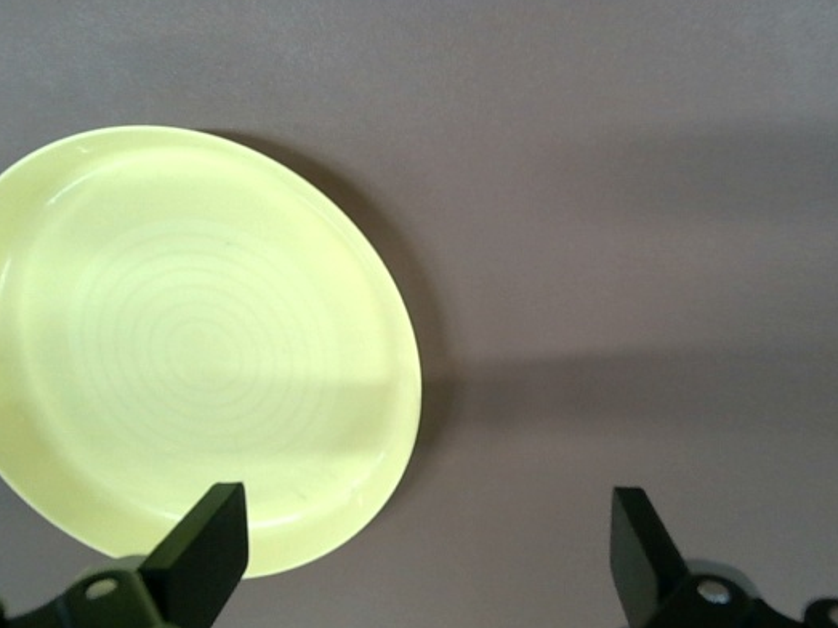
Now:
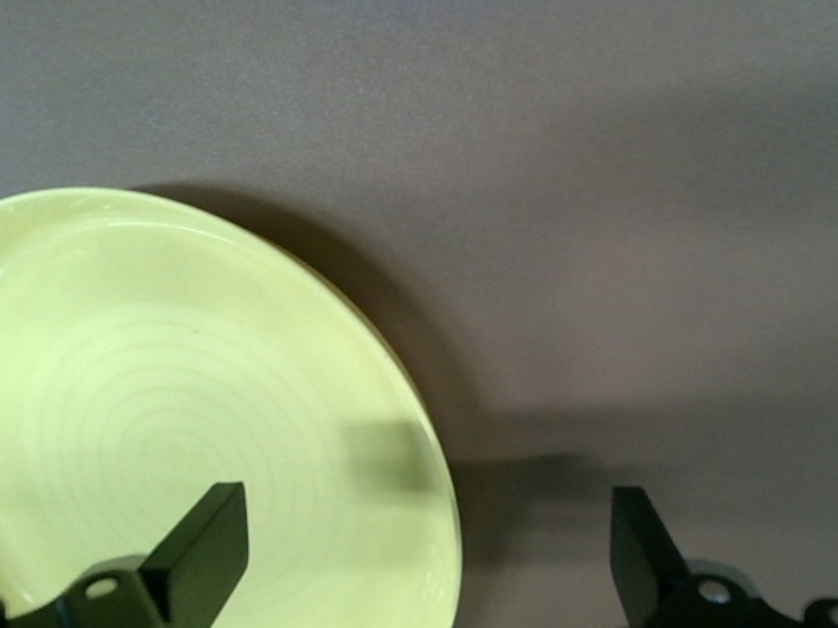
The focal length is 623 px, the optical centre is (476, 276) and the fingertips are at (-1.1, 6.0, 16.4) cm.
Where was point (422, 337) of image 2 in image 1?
[406, 264]
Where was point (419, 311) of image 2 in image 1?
[406, 245]
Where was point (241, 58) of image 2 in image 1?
[288, 44]
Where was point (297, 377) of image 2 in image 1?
[306, 285]
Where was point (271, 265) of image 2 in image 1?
[297, 198]
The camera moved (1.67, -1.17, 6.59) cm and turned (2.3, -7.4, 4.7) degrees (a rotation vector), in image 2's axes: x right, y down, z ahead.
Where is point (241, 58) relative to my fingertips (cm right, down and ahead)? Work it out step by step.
Same point in image 1: (288, 44)
Lens distortion: small
Corrected for the turn = (288, 44) rotated by (-2.3, 7.4, -4.7) degrees = (358, 91)
Parallax in x = 358 − 241 = 117 px
Pixels from centre = 358 − 476 = -118 px
Depth = (focal length × move right − pixels from centre × move ahead) / parallax = (623 × 1.67 − (-118) × 6.59) / 117 = (1040.41 − (-777.62)) / 117 = 1818.03 / 117 = 15.5 cm
Right of the camera = (x − centre x) × depth / focal length = (241 − 476) × 15.5 / 623 = -5.8 cm
Down from the camera = (y − centre y) × depth / focal length = (58 − 276) × 15.5 / 623 = -5.4 cm
From the fingertips = (right, down, depth) − fingertips = (-5.8, -5.4, 15.5) − (-1.1, 6.0, 16.4) = (-4.7, -11.4, -0.9) cm
Would the fingertips close on that exact spot? no
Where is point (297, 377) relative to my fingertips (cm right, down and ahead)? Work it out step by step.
Same point in image 1: (306, 285)
Lens distortion: small
Corrected for the turn = (306, 285) rotated by (-2.3, 7.4, -4.7) degrees = (392, 320)
Parallax in x = 392 − 297 = 95 px
Pixels from centre = 392 − 476 = -84 px
Depth = (focal length × move right − pixels from centre × move ahead) / parallax = (623 × 1.67 − (-84) × 6.59) / 95 = (1040.41 − (-553.56)) / 95 = 1593.97 / 95 = 16.8 cm
Right of the camera = (x − centre x) × depth / focal length = (297 − 476) × 16.8 / 623 = -4.8 cm
Down from the camera = (y − centre y) × depth / focal length = (377 − 276) × 16.8 / 623 = 2.7 cm
From the fingertips = (right, down, depth) − fingertips = (-4.8, 2.7, 16.8) − (-1.1, 6.0, 16.4) = (-3.7, -3.3, 0.4) cm
Would the fingertips close on that exact spot? no
